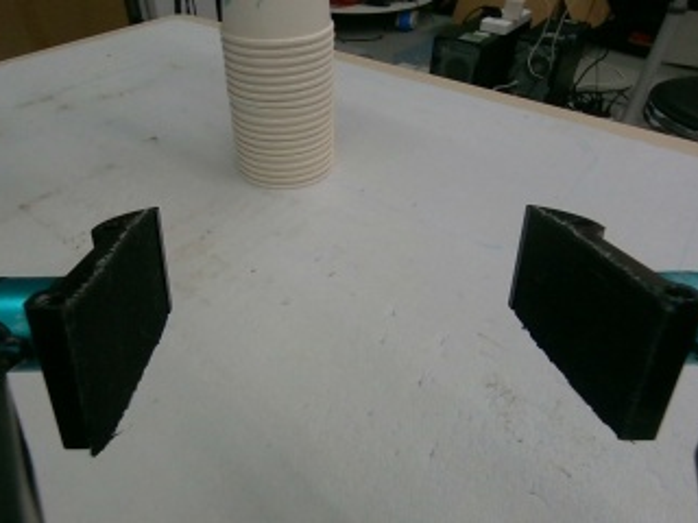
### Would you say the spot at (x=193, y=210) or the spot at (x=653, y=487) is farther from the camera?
spot at (x=193, y=210)

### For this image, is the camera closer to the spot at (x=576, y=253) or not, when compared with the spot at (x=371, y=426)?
yes

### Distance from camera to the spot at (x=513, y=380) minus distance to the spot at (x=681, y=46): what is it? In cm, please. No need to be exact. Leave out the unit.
-136

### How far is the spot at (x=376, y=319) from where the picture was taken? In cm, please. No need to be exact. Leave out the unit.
24

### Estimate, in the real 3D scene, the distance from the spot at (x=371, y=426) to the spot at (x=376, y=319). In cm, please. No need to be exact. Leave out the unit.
6

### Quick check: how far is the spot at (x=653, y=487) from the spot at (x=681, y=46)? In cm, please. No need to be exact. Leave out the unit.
183

